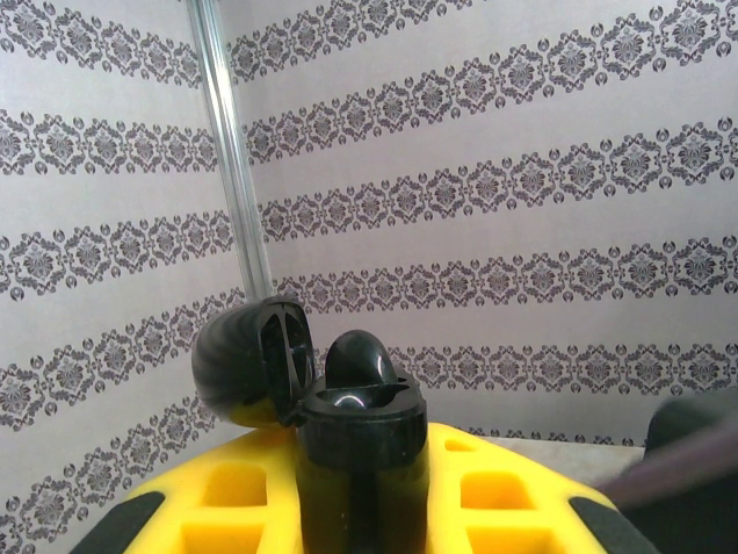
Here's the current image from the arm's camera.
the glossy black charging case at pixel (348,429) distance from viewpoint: 6.1 centimeters
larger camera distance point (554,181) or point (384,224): point (384,224)
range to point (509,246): 63.7 centimeters
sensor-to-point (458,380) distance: 71.1 centimeters
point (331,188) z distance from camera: 73.0 centimeters
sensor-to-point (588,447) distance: 56.9 centimeters
